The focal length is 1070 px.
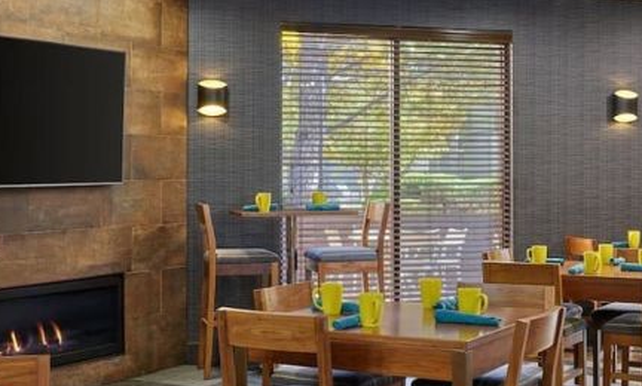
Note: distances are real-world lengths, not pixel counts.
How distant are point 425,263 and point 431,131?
1010 millimetres

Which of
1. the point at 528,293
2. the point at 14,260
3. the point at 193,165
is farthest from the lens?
the point at 193,165

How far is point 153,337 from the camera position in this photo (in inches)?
282

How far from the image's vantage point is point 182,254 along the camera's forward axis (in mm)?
7331

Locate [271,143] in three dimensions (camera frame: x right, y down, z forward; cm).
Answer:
(-35, -35, 752)

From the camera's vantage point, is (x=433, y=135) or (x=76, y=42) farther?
(x=433, y=135)

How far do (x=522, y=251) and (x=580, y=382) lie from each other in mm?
2394

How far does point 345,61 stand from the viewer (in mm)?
7884

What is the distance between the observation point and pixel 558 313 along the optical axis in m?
3.51

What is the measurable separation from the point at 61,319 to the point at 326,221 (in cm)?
211

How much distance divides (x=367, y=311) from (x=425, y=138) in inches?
185

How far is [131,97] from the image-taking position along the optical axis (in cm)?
695

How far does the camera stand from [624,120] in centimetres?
834

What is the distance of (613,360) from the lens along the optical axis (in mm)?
5720

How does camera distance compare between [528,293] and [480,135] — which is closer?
[528,293]

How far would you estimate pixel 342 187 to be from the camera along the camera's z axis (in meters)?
7.93

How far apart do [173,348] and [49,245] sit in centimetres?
131

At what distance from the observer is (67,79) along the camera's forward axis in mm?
6459

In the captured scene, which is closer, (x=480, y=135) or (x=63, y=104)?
(x=63, y=104)

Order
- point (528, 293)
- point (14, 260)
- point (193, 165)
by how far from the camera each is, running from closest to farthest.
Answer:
point (528, 293)
point (14, 260)
point (193, 165)

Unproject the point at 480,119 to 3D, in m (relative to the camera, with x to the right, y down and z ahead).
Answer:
(1.24, -0.57, 8.24)

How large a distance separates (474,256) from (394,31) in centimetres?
183

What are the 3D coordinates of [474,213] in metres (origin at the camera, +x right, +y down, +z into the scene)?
(1.20, 0.16, 8.24)
